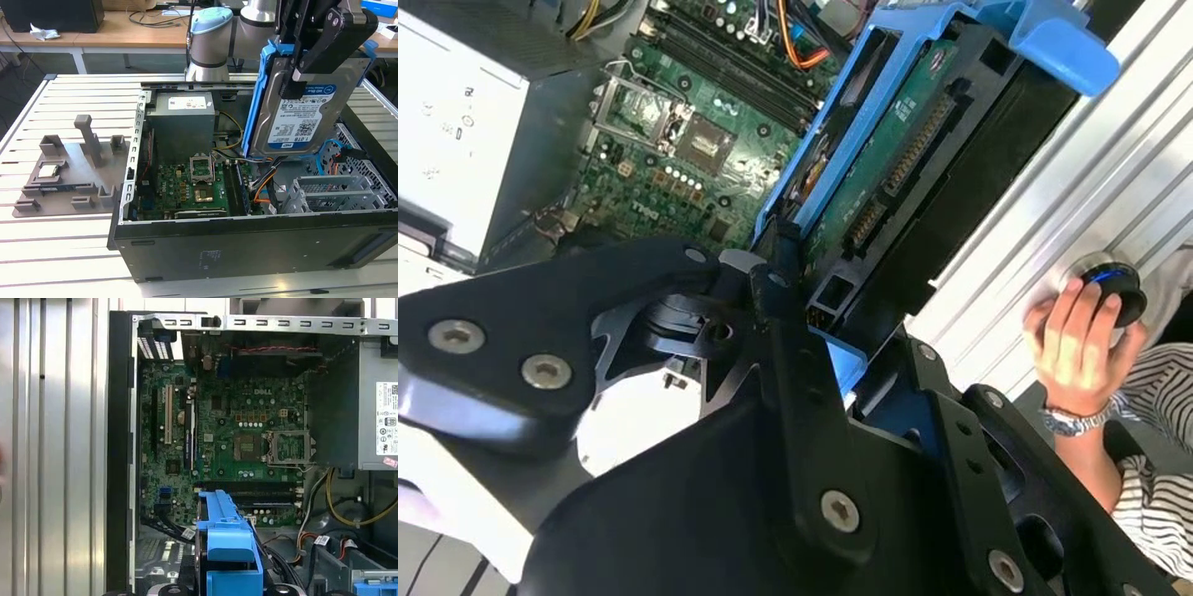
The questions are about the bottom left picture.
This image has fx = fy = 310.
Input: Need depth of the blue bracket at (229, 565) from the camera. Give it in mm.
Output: Around 122 millimetres.
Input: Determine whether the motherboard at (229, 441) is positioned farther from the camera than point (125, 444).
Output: Yes
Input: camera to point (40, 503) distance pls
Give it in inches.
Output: The camera is 18.8 inches from point (40, 503).
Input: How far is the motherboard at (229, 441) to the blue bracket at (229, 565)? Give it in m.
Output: Around 0.346 metres, point to point.
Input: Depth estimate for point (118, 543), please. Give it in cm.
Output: It's about 30.2 centimetres away.
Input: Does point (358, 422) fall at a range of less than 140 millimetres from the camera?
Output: No
